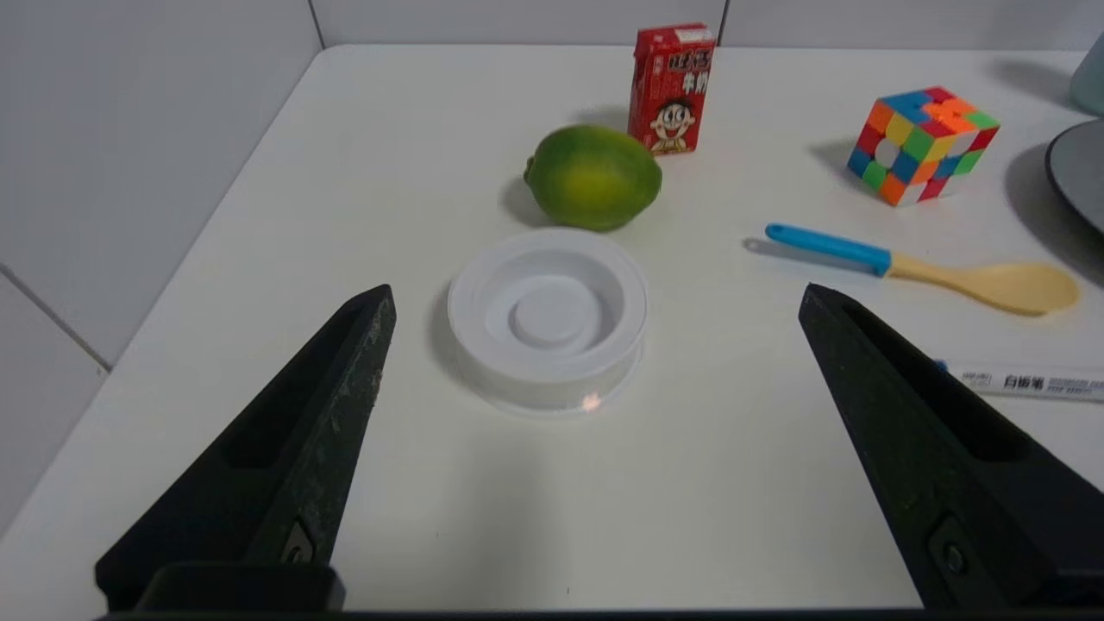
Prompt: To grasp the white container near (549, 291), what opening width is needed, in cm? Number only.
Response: 9.8

